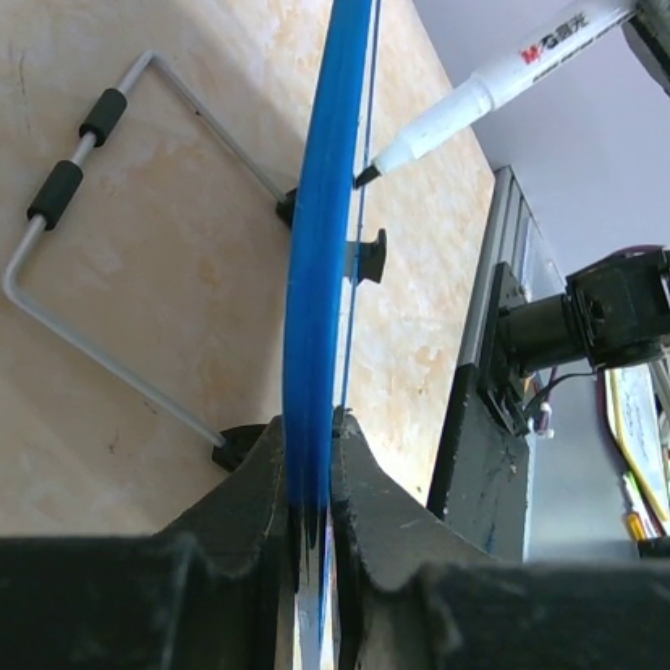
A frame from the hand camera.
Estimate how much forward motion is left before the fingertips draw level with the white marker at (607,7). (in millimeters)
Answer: 66 millimeters.
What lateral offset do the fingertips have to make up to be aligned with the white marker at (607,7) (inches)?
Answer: 2.6 inches right.
